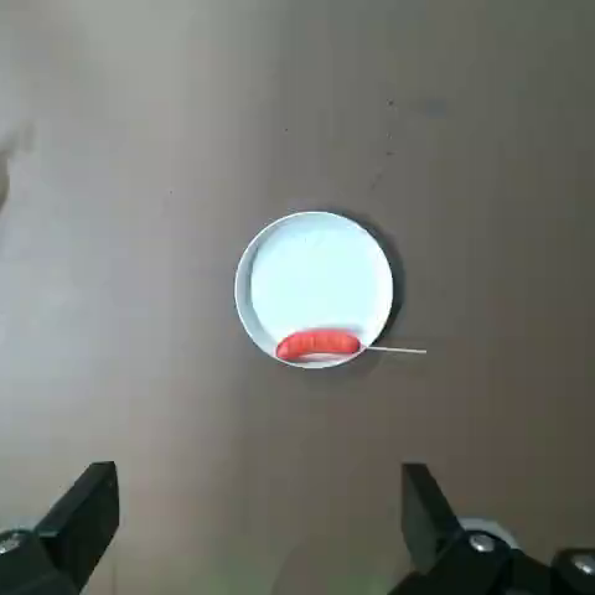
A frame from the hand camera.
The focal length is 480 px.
How far is the plate at x=314, y=272 laterally from where the fingertips are in cm? -> right by 4
What's the forward offset of the red sausage from the fingertips along the tool axis in cm? -> 40
Sideways adjustment for the red sausage in cm? -> right by 2
If the gripper moves 20 cm in the direction it points, is it still short of the plate at x=314, y=272, or not? Return a boolean. -> True
